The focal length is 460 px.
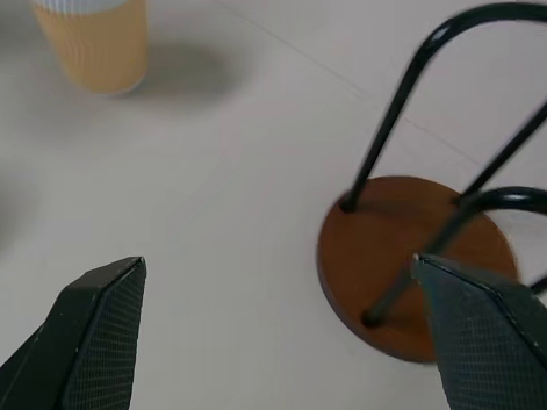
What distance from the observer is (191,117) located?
29.8 centimetres

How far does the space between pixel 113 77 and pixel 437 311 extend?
0.251m

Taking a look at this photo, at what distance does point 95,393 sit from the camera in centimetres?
6.6

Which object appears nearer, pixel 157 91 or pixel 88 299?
pixel 88 299

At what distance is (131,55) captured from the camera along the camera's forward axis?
0.273 m

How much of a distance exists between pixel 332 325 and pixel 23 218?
0.178 metres

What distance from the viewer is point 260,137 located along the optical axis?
0.297m

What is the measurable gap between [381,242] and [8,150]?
8.91 inches

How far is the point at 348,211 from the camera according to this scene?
0.270 meters

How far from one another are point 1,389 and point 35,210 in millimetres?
214

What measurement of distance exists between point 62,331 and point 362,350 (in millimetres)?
191

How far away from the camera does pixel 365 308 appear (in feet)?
0.787

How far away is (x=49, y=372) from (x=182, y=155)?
230mm

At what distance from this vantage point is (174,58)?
0.323 meters

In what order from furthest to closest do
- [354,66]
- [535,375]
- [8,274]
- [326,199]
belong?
[354,66]
[326,199]
[8,274]
[535,375]

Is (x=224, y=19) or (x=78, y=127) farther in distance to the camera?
(x=224, y=19)

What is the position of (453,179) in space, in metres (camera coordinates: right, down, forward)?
(0.111, -0.016, 0.298)

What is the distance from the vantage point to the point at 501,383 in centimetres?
7.4

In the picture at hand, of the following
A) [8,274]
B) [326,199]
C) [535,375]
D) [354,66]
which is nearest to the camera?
[535,375]

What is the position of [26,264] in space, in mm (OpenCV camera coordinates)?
(-131, 31, 230)

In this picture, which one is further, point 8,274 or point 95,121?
point 95,121

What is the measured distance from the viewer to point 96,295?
7.2cm

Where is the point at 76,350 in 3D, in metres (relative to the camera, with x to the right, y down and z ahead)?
(-0.028, 0.020, 0.062)
